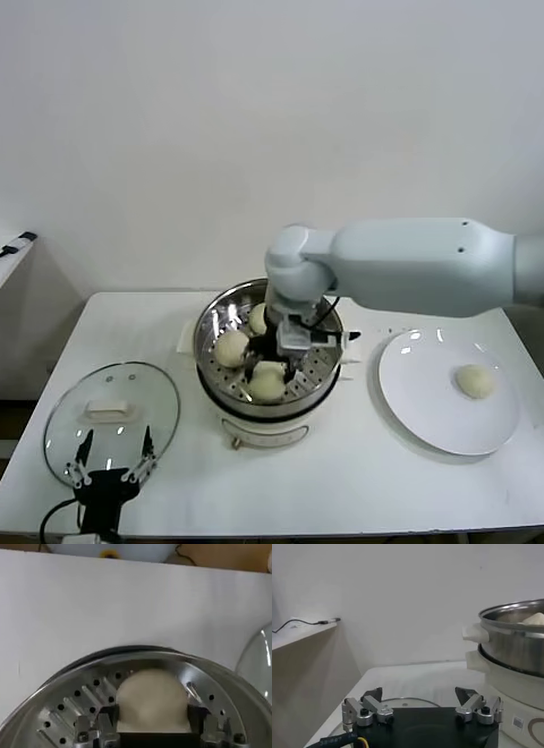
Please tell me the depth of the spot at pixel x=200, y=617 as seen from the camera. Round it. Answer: 43cm.
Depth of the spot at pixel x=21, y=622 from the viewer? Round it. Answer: 38cm.
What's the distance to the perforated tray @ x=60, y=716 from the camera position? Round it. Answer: 25cm.
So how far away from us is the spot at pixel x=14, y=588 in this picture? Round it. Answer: 38cm.
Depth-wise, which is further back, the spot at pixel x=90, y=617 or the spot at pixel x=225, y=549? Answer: The spot at pixel x=225, y=549.
